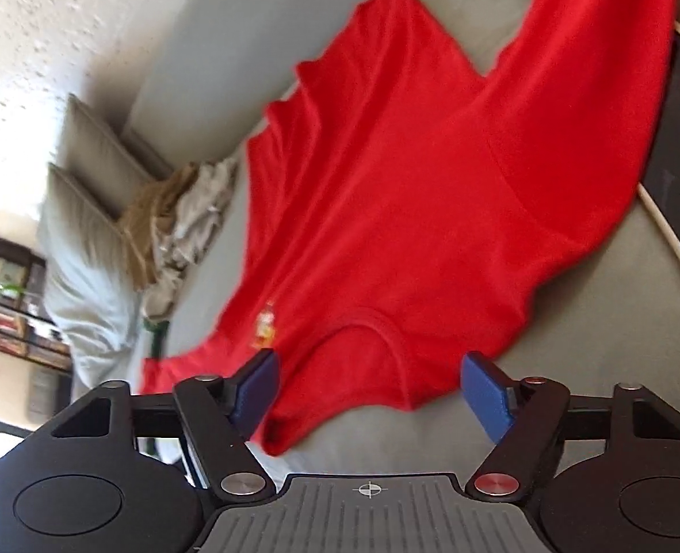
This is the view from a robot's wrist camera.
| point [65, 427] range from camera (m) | 0.07 |
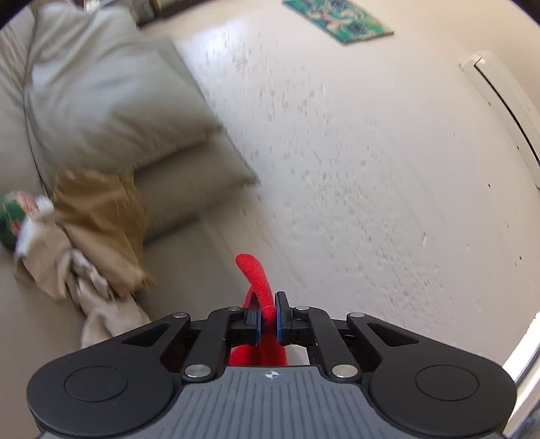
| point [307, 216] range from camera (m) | 0.73 |
